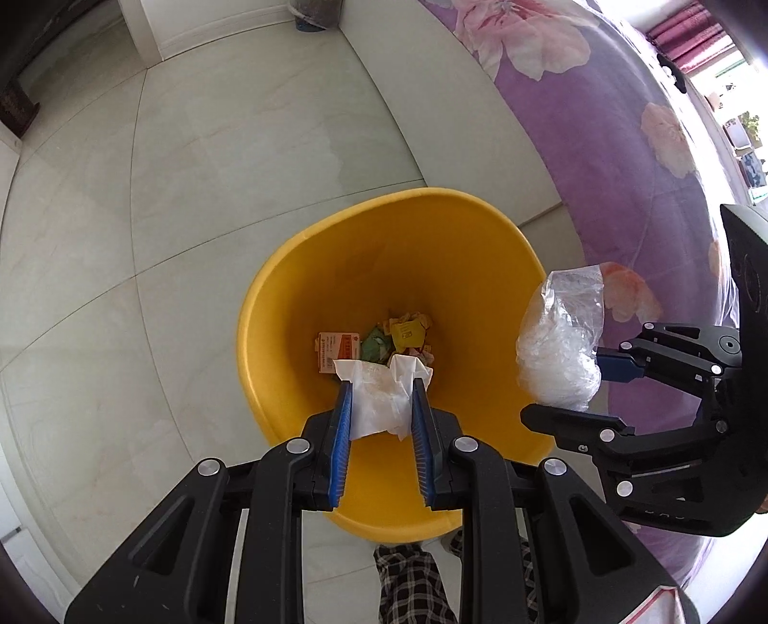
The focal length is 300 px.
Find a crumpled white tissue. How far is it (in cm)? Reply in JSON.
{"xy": [378, 398], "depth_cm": 11.2}
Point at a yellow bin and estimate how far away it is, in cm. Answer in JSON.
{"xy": [287, 268], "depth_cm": 17.1}
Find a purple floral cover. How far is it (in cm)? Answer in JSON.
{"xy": [599, 120], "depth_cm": 16.3}
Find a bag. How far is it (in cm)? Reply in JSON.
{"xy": [559, 346], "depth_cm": 11.8}
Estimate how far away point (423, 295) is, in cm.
35.7
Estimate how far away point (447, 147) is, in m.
0.46
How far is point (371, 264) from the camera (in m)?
0.29
